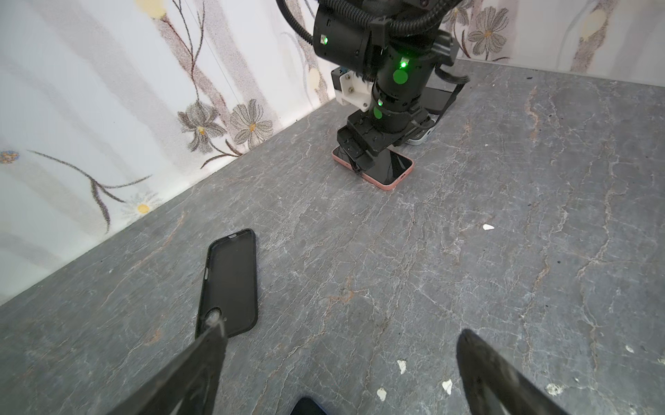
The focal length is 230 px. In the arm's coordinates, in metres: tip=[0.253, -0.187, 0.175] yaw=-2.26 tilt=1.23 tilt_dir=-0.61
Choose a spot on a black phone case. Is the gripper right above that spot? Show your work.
Black phone case: at (209, 301)
Where the gripper would land: (376, 394)
Error right in the image ≈ -0.214 m
Error up in the image ≈ 0.099 m
Image right, in the arm's axes = (cos(yaw), sin(yaw)) = (cos(-2.26), sin(-2.26)) = (-0.636, -0.772)
Image up, in the arm's axes = (-sin(yaw), cos(yaw)) = (0.772, -0.636)
Move = error right * image right + error up * image up = -0.214 * (-0.636, -0.772) + 0.099 * (0.772, -0.636) = (0.213, 0.102) m
Target = tip + move = (0.253, -0.187) + (0.213, 0.102) = (0.466, -0.085) m
Length of the move = sqrt(0.213^2 + 0.102^2) = 0.236 m
Lined up (within 0.02 m)? 0.236 >= 0.02, so no
